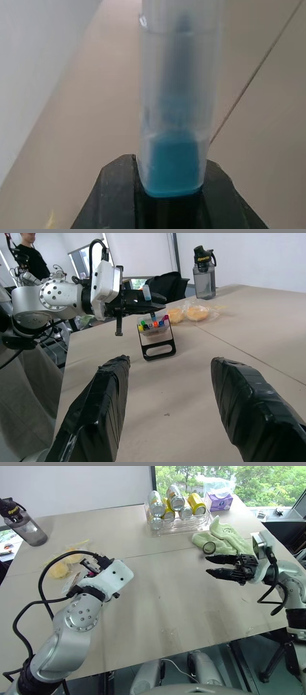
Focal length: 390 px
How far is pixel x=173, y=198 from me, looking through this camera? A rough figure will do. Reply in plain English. I'd estimate 3 inches.
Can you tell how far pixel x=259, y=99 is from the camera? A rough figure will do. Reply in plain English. Estimated at 10 inches.
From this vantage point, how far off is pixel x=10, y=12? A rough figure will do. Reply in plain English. The camera is 32 inches from pixel x=10, y=12.
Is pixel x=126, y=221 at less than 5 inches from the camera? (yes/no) yes
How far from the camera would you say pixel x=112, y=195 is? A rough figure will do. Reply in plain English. About 3 inches.
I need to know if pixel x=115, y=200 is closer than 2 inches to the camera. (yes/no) no
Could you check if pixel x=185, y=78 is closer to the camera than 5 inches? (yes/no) yes
